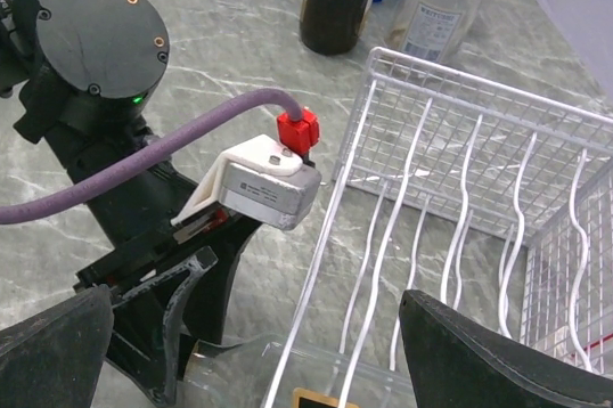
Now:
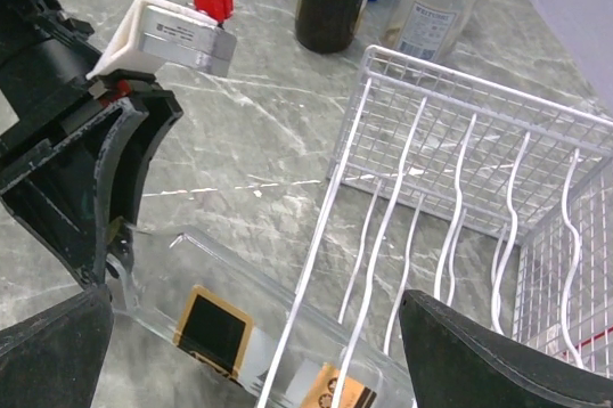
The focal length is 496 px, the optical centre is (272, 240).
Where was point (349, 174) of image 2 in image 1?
[354, 176]
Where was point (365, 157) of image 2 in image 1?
[370, 159]
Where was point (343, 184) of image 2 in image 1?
[349, 185]
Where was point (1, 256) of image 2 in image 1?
[9, 260]
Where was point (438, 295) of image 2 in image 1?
[443, 297]
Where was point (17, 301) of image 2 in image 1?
[25, 304]
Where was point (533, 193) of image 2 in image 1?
[541, 193]
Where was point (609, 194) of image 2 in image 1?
out of view
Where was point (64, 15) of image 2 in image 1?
moved
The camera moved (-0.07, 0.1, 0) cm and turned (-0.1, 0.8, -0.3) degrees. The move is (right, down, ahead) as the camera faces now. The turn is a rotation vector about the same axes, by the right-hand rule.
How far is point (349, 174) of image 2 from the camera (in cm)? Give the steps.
Same point in image 1: (354, 176)
Lens distortion: small
With the camera's turn undone = (354, 176) rotated by (0.1, -0.8, 0.3) degrees = (347, 176)
Parallax in x = 347 - 349 = -2 px, too small to triangulate
Depth by eye ≈ 48.5 cm
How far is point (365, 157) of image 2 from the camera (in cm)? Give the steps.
Same point in image 1: (370, 159)
Lens distortion: small
With the camera's turn undone = (370, 159) rotated by (0.1, -0.8, 0.3) degrees = (363, 159)
Parallax in x = 363 - 365 = -2 px, too small to triangulate
Depth by eye ≈ 50.0 cm
